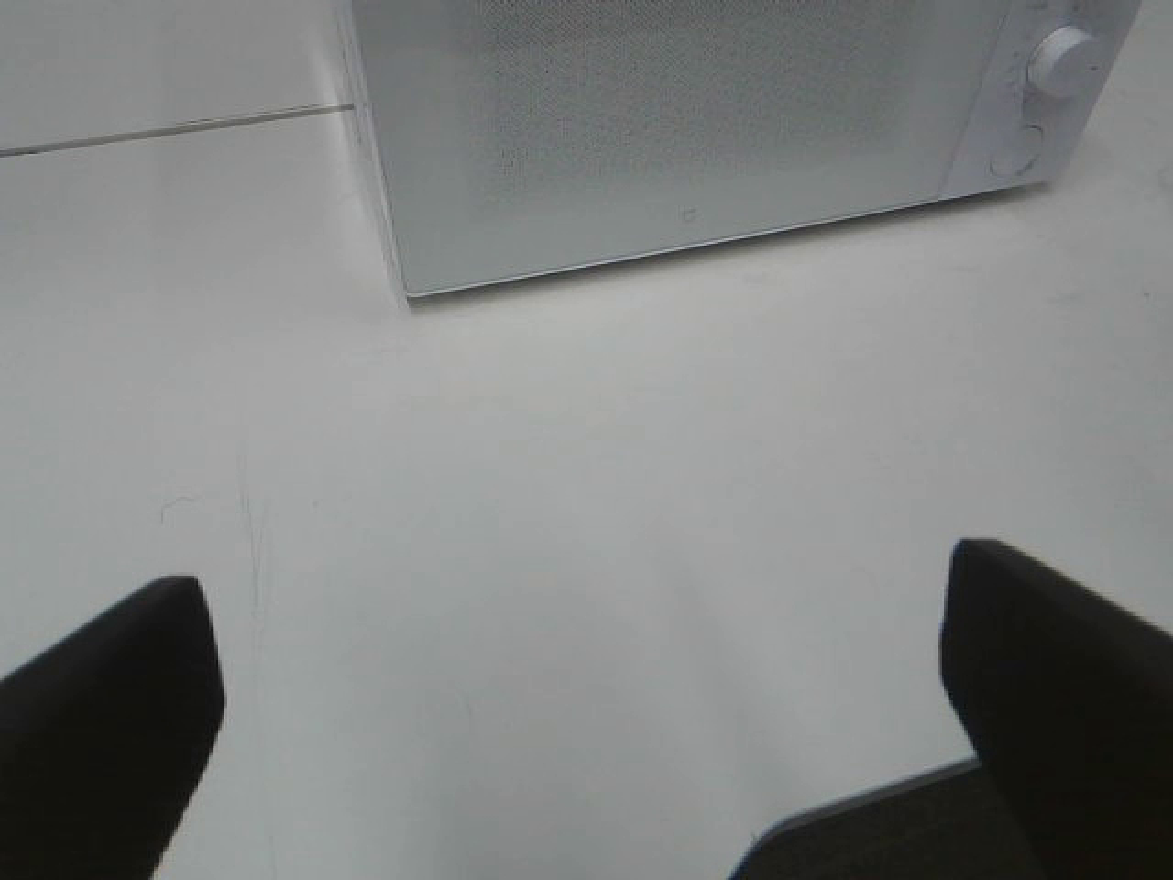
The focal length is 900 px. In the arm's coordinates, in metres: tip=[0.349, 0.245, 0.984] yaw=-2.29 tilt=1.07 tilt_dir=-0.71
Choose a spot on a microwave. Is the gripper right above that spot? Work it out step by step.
Microwave: pixel (543, 136)
Spot straight below the gripper: below the image
Offset right in the image ≈ -0.017 m
Offset up in the image ≈ 0.348 m
Image right, in the arm's axes = (cos(yaw), sin(yaw)) = (cos(-2.29), sin(-2.29)) = (-0.659, -0.752)
Image up, in the arm's axes = (-sin(yaw), cos(yaw)) = (0.752, -0.659)
Move = offset right · image right + offset up · image up = -0.017 · (-0.659, -0.752) + 0.348 · (0.752, -0.659) = (0.273, -0.217) m
Target = tip + move = (0.349, 0.245) + (0.273, -0.217) = (0.622, 0.028) m
Length of the move = √(0.273² + (-0.217)²) = 0.349 m
Lined up (within 0.02 m)? 0.349 ≥ 0.02, so no
